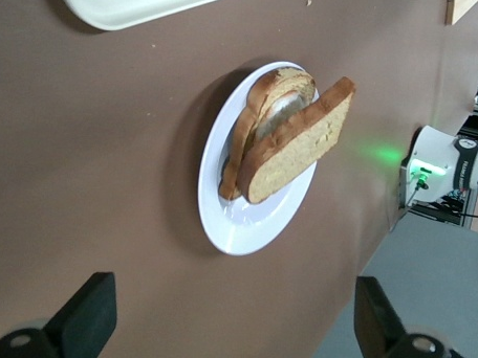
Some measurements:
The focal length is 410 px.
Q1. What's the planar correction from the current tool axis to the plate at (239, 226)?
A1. Left 16 mm and down 54 mm

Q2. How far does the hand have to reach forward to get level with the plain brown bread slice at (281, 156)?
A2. 227 mm

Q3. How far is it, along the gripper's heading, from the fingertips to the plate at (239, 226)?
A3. 286 mm

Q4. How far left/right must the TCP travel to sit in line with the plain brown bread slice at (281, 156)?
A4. Right 28 mm

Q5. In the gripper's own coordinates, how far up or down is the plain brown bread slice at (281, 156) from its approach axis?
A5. Up 31 mm

